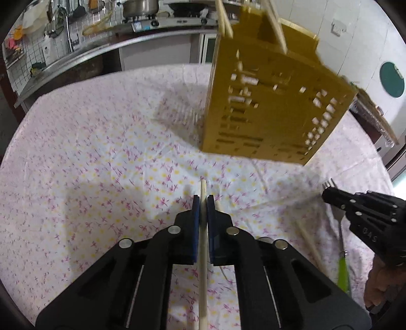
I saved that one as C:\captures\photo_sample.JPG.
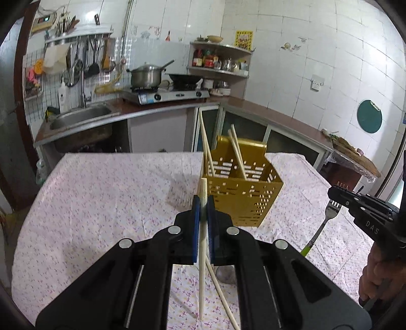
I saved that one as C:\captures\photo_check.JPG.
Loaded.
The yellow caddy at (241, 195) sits 27 centimetres from the camera.
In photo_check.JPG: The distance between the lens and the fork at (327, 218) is 16 centimetres.
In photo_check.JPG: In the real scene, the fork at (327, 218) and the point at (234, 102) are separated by 157 centimetres, point to point.
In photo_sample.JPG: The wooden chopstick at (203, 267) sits 10 centimetres from the camera.
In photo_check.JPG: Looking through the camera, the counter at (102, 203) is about 30 centimetres away.
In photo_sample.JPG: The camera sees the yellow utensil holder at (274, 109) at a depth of 13 centimetres.
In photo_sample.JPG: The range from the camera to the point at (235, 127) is 15 centimetres.
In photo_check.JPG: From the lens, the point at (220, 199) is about 28 centimetres away.
